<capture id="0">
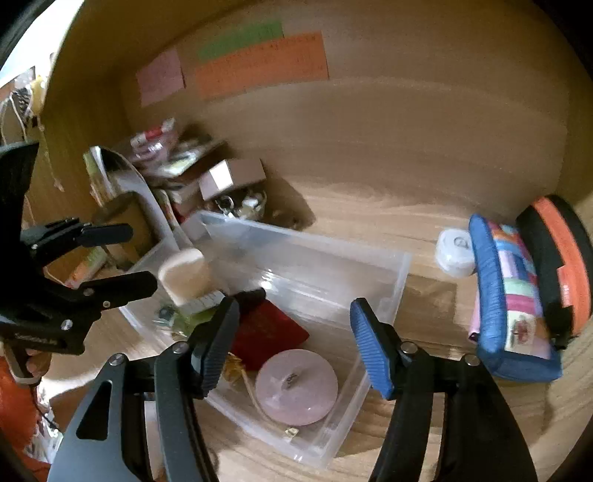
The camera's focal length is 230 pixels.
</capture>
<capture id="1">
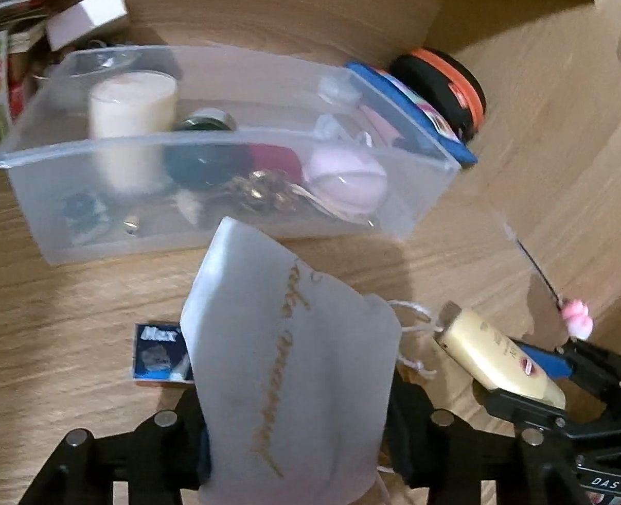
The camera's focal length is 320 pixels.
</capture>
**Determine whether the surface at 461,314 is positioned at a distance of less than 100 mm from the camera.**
no

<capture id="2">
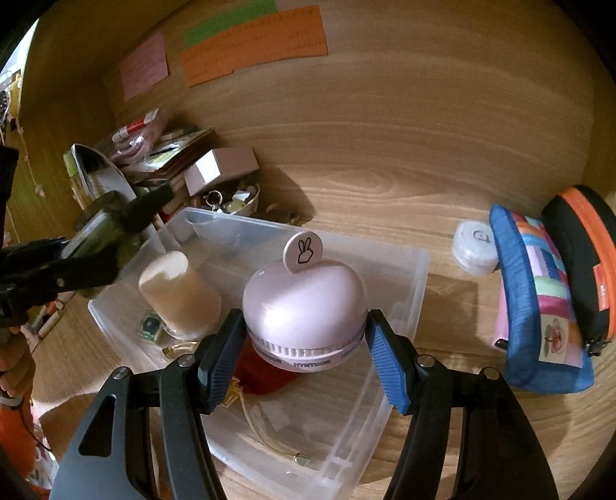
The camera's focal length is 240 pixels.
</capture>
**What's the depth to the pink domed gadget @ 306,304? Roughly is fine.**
Approximately 93 mm.

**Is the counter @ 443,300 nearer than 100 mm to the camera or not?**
no

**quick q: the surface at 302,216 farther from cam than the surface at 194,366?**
yes

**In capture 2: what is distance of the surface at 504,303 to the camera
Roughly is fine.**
About 156 mm.

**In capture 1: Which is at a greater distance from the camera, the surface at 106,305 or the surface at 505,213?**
The surface at 505,213 is farther.

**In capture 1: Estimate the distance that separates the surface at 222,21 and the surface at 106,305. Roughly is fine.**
Around 329 mm.

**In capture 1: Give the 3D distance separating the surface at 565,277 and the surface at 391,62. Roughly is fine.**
It comes to 401 mm.

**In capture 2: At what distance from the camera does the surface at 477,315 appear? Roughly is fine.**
Roughly 178 mm.

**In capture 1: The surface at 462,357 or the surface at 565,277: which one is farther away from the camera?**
It would be the surface at 565,277.

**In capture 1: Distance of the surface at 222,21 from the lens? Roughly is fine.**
The depth is 282 mm.

